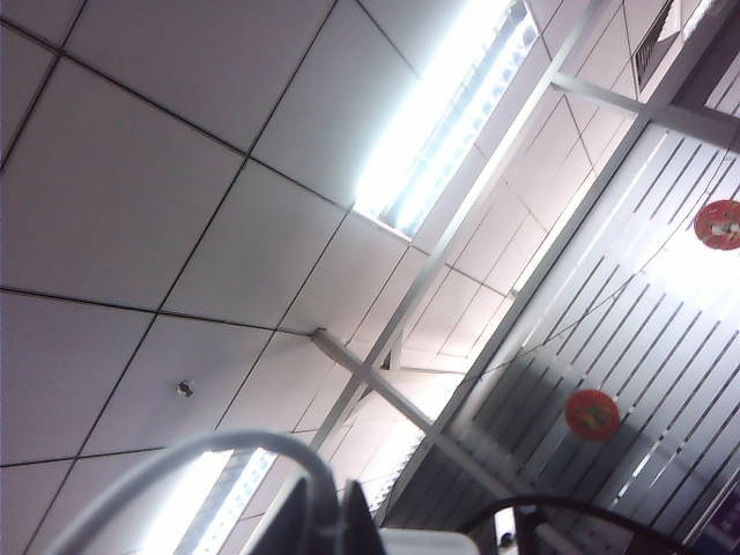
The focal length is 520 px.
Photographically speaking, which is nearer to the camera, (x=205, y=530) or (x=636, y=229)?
(x=636, y=229)

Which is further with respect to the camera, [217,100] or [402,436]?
[402,436]

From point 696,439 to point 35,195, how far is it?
1878 mm

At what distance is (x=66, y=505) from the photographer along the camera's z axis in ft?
5.704

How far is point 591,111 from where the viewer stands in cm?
307.3

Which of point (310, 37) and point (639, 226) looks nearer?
point (310, 37)

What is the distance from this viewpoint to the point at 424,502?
6.368ft

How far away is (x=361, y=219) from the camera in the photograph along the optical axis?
82.10 inches

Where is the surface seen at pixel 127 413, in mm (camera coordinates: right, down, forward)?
(-827, 441, 1731)

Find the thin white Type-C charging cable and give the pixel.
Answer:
[174, 461]

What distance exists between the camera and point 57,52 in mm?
1090

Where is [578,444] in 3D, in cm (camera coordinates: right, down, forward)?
(64.8, 54.1, 172.4)

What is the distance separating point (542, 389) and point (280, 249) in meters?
1.035

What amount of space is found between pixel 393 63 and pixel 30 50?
1.083 meters

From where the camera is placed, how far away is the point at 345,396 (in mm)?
2162

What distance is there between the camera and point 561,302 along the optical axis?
6.076ft

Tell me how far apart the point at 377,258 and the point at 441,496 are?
0.991 meters

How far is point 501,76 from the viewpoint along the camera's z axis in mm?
2285
